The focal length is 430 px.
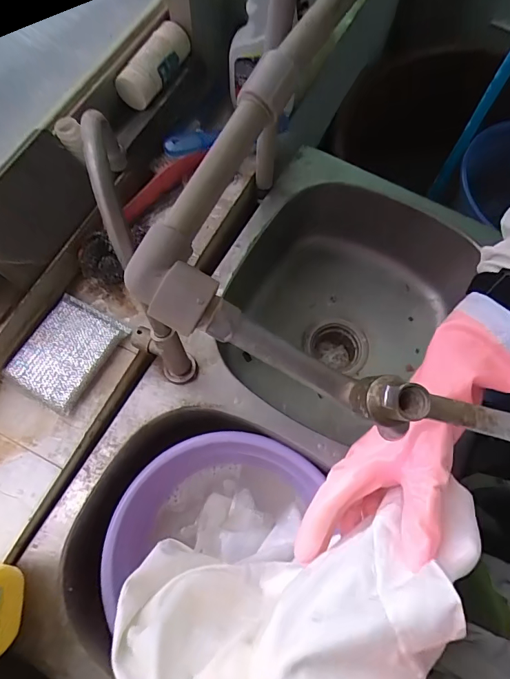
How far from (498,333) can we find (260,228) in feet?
1.237

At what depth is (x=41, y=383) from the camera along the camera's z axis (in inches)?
19.33

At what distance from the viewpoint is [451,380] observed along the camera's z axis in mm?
343

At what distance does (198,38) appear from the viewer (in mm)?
573

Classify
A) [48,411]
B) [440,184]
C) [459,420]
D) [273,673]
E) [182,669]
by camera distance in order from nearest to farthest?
[459,420] < [273,673] < [182,669] < [48,411] < [440,184]

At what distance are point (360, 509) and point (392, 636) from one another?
152 mm

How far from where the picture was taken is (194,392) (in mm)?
528

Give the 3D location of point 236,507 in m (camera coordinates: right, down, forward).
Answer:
(-0.025, 0.233, 0.589)

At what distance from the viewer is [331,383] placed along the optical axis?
9.94 inches

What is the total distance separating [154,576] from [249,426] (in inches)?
7.64

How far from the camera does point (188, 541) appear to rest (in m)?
0.574

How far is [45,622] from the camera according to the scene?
0.441m

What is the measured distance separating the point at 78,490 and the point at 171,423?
12.6 cm

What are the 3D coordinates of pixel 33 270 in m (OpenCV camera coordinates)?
(-0.264, -0.082, 0.507)

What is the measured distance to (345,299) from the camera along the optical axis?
0.752 metres

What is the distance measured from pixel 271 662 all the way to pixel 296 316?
0.552 metres

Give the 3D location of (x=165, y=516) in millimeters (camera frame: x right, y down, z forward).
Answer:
(-122, 241, 581)

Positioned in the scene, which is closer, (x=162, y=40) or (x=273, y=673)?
(x=273, y=673)

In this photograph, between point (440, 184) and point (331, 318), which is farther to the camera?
point (440, 184)

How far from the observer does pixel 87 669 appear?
431 mm

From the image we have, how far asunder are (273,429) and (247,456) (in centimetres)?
8.6

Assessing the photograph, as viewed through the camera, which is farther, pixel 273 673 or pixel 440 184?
pixel 440 184

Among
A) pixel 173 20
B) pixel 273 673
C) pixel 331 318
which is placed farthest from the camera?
pixel 331 318
